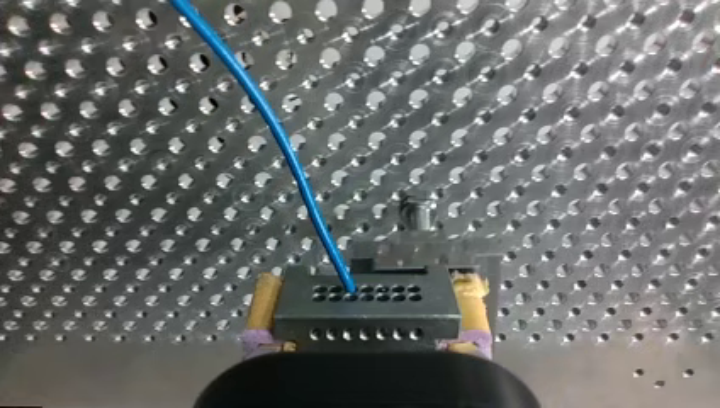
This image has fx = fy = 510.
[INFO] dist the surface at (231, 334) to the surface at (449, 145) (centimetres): 18.0
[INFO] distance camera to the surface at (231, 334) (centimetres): 32.2
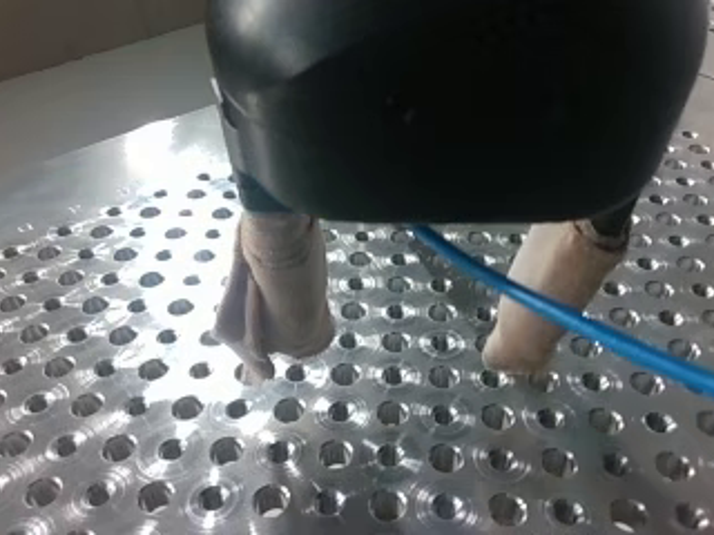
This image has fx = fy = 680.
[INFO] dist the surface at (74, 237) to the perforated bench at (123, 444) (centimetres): 10.8
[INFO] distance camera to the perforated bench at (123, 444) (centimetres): 18.0
